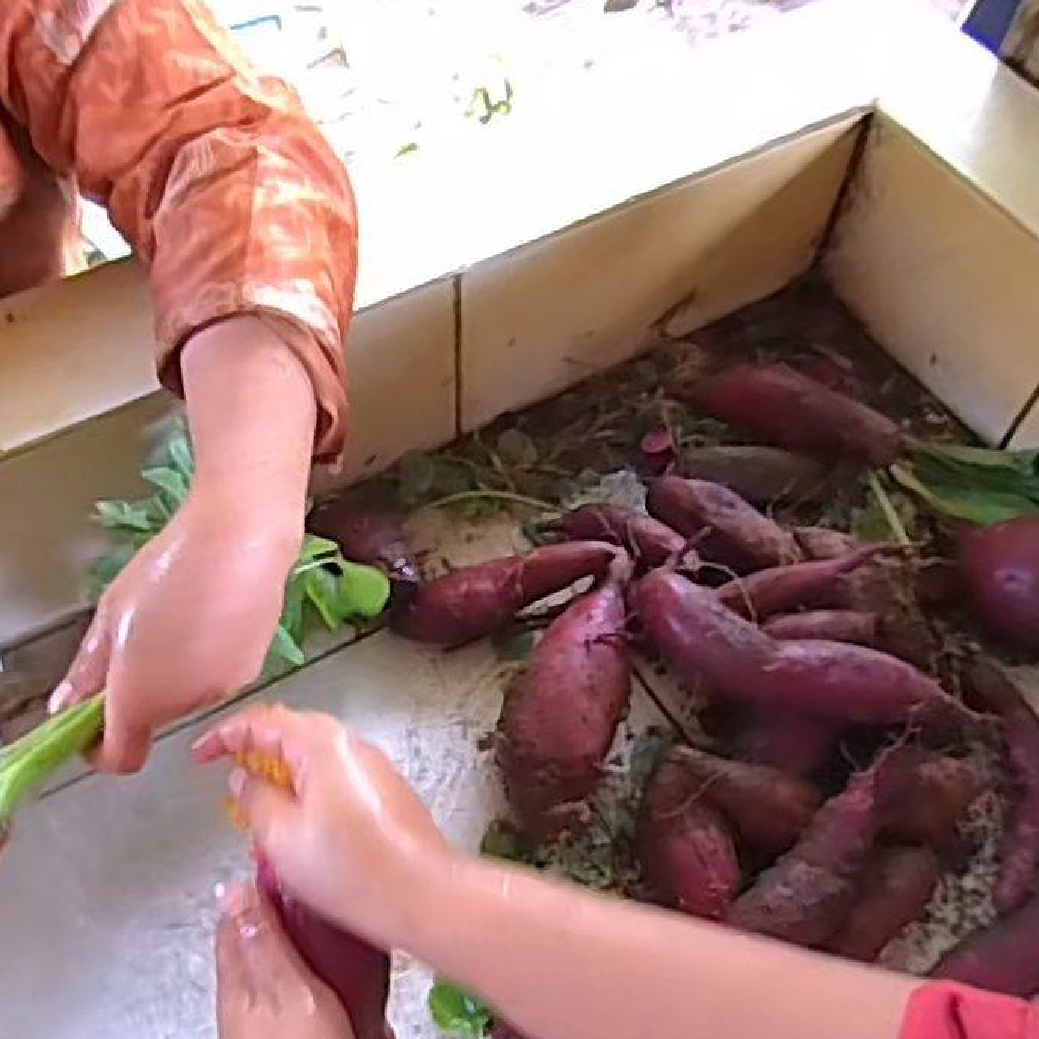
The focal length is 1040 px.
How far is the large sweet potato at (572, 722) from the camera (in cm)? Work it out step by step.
Edges: (619, 569), (520, 831)
Real span ≈ 15.6 cm
Span in the image = √((619 − 520)² + (831 − 569)²) = 280 px
Depth = focal length × real span ÷ span in the image = 1040 × 15.6 ÷ 280 = 57.9 cm
